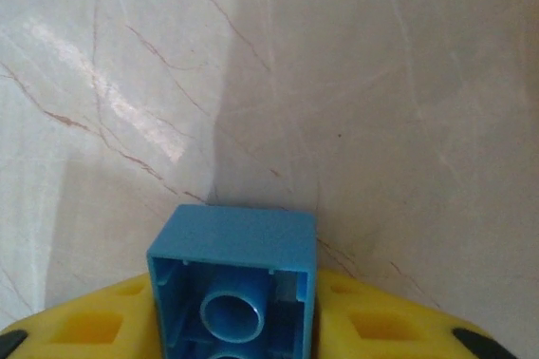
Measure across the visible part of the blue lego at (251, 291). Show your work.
True size ≈ 3.1 cm
Edge pixels: (154, 291), (314, 291)
Size in pixels = 314 - 154 = 160 px
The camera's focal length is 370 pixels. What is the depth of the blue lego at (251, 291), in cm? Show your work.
Distance = focal length * true size / size in pixels = 370 * 3.1 / 160 = 7.2 cm
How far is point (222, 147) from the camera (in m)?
0.086
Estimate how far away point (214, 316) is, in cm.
7.7
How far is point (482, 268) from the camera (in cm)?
8.1
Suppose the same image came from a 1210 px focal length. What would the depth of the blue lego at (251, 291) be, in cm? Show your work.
Distance = focal length * true size / size in pixels = 1210 * 3.1 / 160 = 23.4 cm
